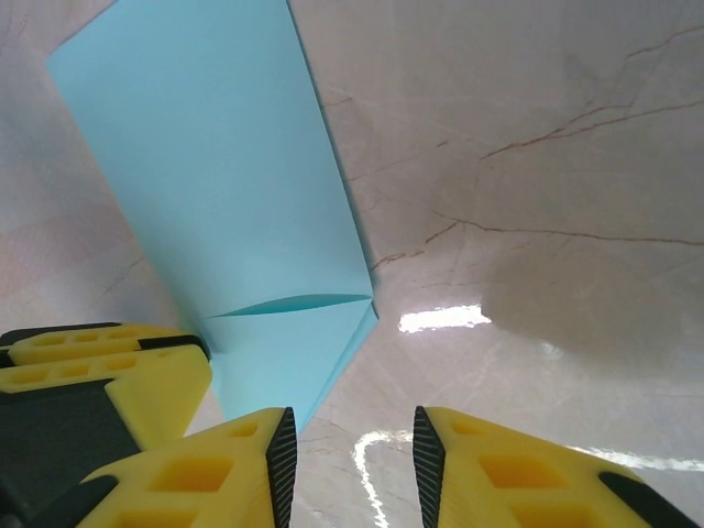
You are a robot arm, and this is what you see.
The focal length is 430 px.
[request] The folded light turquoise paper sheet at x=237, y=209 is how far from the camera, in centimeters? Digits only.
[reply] 13.1
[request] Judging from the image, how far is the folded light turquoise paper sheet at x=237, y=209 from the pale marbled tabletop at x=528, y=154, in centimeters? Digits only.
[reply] 8.4
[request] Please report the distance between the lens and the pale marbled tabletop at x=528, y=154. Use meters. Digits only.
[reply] 0.083
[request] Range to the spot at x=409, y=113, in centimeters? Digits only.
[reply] 9.1
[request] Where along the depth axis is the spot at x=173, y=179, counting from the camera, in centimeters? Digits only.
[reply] 14.0
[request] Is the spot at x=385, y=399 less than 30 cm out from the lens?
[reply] Yes.
